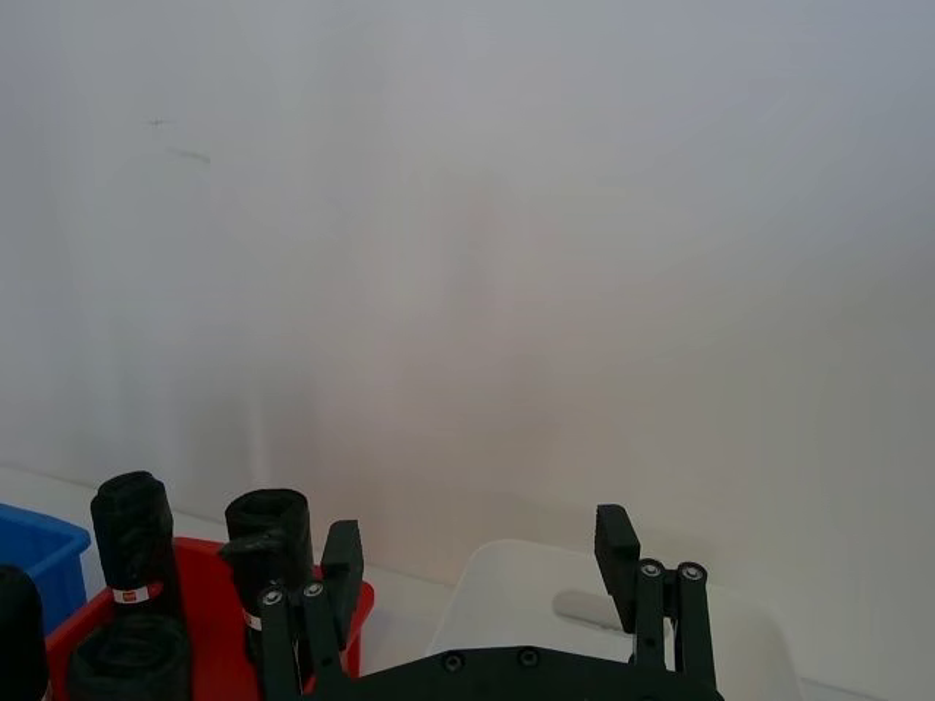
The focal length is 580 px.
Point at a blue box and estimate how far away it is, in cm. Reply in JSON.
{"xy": [44, 546], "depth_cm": 44.9}
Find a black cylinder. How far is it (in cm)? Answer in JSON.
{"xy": [132, 514], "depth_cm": 34.5}
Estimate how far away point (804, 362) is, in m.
0.372
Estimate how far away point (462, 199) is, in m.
0.402
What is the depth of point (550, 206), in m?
0.386
